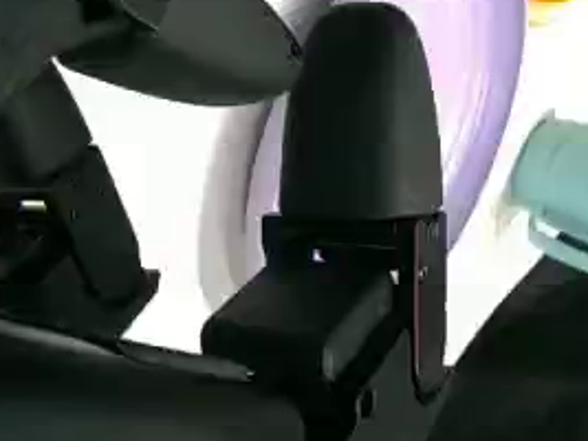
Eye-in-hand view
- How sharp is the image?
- Somewhat blurry and low resolution
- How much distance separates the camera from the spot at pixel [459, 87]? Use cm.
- 41.6 centimetres.
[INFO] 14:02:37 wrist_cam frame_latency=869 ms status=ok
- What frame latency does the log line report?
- 869 ms
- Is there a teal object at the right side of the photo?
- Yes, there is.
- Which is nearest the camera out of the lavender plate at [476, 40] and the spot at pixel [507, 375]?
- Should be the lavender plate at [476, 40].
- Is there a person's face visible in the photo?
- No, there is no face in view.
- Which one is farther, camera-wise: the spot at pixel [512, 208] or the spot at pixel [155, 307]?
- The spot at pixel [512, 208].
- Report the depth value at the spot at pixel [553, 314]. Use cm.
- 105.3 centimetres or so.
